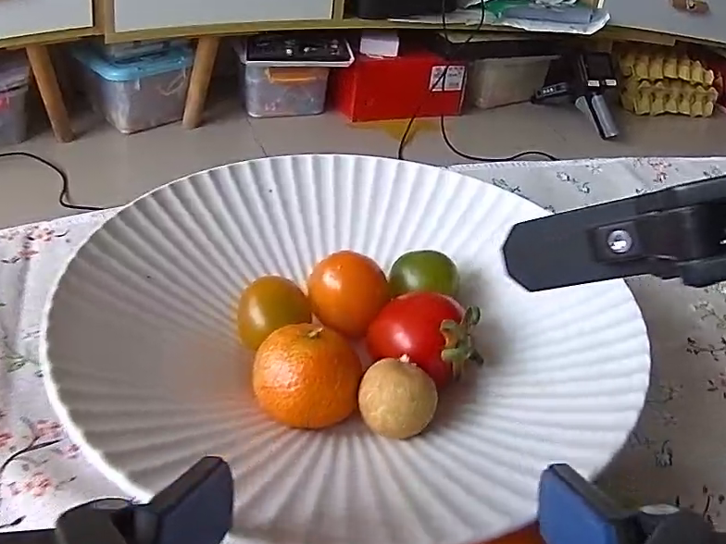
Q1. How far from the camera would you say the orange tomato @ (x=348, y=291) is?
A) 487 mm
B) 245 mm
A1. B

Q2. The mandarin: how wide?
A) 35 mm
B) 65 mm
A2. A

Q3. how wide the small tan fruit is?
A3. 25 mm

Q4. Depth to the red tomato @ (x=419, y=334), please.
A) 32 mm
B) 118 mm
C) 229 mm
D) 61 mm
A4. C

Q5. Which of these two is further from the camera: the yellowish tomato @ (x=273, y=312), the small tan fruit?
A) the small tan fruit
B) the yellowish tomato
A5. B

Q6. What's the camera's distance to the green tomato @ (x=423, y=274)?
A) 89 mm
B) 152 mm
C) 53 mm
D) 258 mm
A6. D

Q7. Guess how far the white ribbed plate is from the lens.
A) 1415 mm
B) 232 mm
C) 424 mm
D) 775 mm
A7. B

